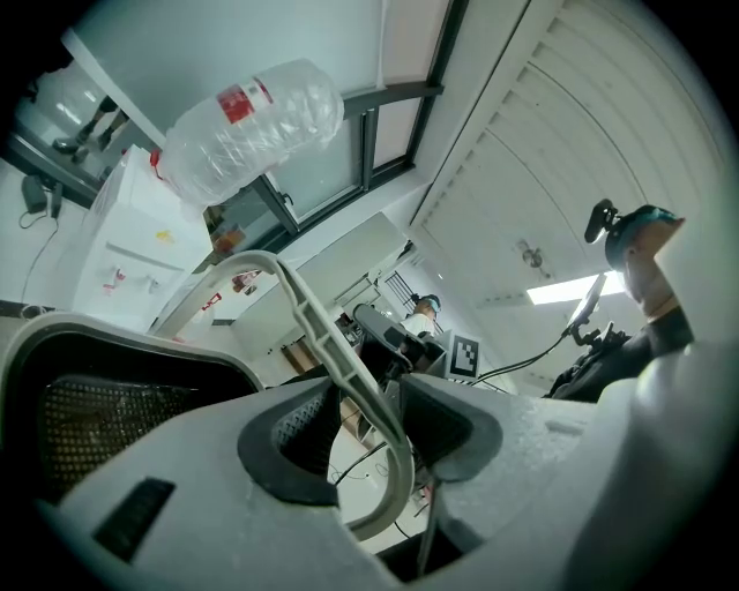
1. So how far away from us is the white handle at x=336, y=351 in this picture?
I'd estimate 0.3ft.
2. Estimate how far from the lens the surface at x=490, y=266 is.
7.3ft, roughly.
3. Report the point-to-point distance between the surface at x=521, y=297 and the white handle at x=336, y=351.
Looks like 9.1ft.
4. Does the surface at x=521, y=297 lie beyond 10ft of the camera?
No
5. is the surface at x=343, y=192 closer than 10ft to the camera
Yes
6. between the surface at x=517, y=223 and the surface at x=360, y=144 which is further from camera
The farther one is the surface at x=517, y=223.
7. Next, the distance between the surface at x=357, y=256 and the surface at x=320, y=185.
Best guess: 2.3ft.
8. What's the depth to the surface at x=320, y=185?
4.3ft, roughly.
